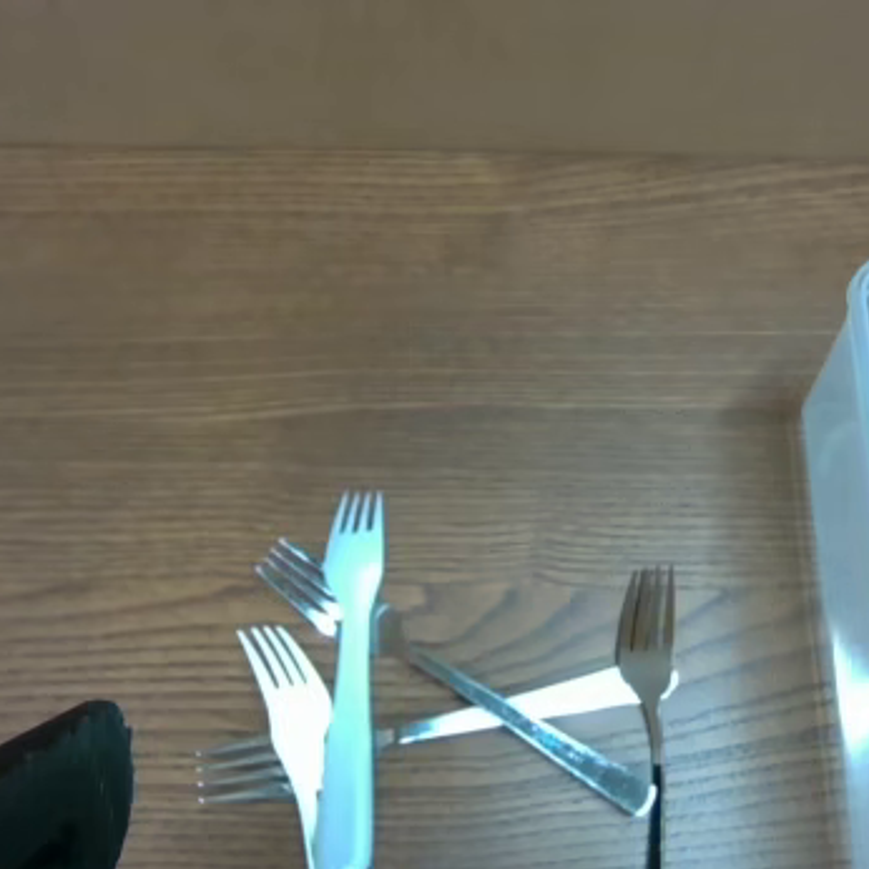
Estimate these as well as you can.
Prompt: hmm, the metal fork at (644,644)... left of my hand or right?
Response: right

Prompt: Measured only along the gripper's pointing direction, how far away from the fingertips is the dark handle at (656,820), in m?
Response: 0.155

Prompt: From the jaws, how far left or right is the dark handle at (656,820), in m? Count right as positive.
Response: +0.049

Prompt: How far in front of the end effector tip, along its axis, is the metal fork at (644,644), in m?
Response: 0.209

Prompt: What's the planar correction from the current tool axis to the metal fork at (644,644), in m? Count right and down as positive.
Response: (+0.048, +0.156)

